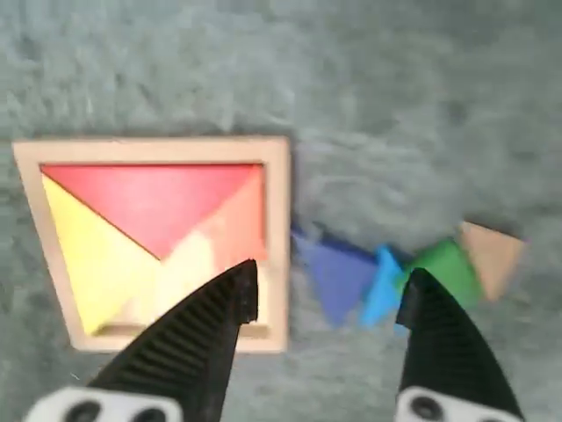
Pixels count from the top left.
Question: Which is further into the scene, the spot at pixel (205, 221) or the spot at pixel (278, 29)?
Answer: The spot at pixel (205, 221) is further away.

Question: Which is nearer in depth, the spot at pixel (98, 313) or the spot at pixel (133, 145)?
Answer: The spot at pixel (133, 145).

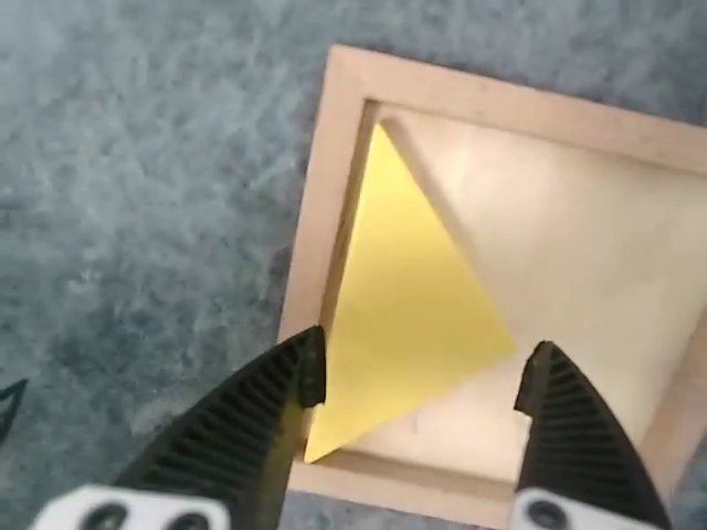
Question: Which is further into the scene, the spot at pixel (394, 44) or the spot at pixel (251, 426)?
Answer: The spot at pixel (394, 44) is further away.

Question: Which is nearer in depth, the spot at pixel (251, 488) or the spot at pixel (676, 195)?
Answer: The spot at pixel (251, 488).

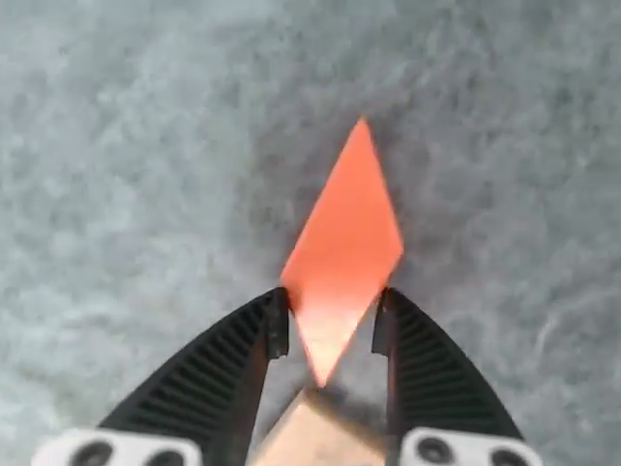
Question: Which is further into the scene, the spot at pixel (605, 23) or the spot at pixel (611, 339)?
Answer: The spot at pixel (611, 339) is further away.

